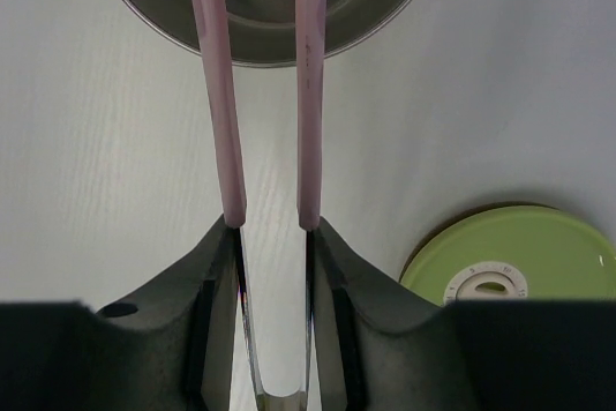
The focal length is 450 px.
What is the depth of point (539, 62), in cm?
20.4
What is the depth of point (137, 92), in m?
0.22
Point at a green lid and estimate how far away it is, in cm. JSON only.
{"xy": [511, 251], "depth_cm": 22.7}
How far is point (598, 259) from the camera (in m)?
0.23
